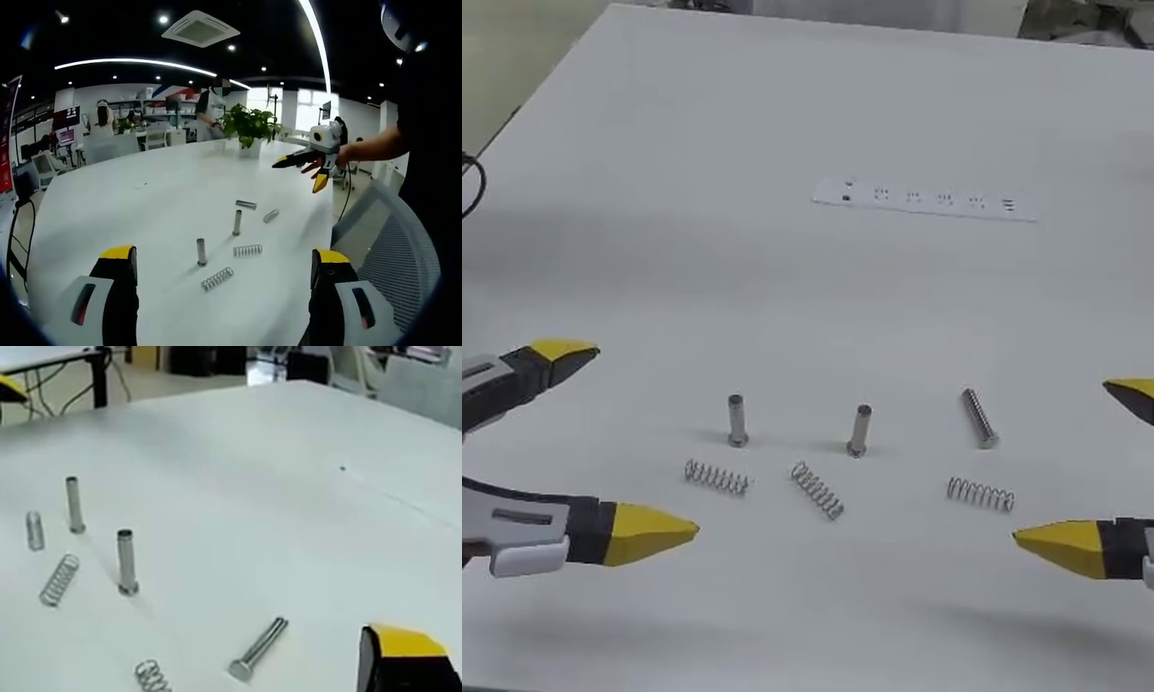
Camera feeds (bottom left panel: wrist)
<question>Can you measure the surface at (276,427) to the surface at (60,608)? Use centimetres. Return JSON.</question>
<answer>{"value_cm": 54.0}</answer>
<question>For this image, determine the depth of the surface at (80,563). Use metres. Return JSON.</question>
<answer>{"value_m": 0.293}</answer>
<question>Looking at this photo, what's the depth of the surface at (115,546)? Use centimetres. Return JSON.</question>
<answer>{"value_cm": 32.3}</answer>
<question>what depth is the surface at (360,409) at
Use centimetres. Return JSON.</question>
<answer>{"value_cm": 90.6}</answer>
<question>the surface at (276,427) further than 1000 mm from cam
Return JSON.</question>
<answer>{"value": false}</answer>
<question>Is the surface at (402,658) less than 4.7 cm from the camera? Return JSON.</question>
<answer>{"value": false}</answer>
